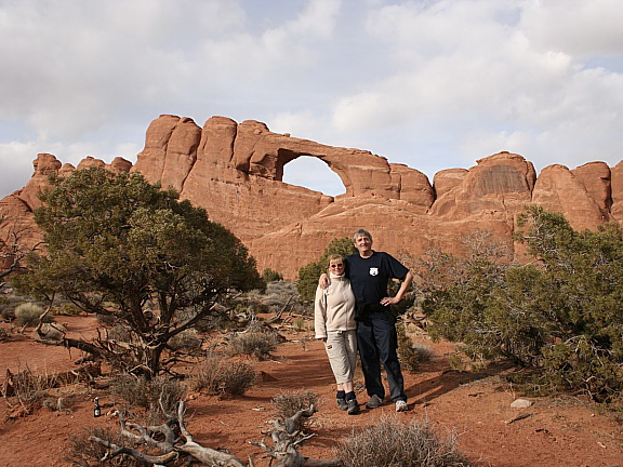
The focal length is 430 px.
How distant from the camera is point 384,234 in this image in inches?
2152

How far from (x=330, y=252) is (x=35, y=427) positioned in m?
13.5

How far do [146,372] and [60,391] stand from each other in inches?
50.6

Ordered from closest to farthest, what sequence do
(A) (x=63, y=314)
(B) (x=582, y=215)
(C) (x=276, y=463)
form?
(C) (x=276, y=463), (A) (x=63, y=314), (B) (x=582, y=215)

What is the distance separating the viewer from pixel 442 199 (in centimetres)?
5985

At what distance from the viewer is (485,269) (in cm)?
640

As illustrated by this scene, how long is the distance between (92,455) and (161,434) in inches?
29.7

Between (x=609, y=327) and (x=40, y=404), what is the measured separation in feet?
22.1

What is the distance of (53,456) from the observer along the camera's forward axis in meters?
4.03

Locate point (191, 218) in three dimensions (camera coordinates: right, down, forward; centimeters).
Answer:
(-209, -26, 751)

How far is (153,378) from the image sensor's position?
18.8 feet

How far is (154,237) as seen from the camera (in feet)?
19.5

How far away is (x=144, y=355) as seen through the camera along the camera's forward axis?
6.23m

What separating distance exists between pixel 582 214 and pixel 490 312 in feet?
179

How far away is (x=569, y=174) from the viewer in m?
53.9

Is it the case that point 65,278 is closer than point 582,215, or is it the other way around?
point 65,278

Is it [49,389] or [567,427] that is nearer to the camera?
[567,427]

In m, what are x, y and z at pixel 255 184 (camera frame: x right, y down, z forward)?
(-8.05, -7.10, 62.01)

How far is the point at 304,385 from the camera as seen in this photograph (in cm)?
731

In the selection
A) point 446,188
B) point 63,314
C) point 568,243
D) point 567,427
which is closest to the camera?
point 567,427

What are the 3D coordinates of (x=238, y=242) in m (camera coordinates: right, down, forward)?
(-1.48, 0.18, 8.69)

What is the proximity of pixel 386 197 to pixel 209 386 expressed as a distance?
56430mm

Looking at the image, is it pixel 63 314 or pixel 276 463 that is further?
pixel 63 314
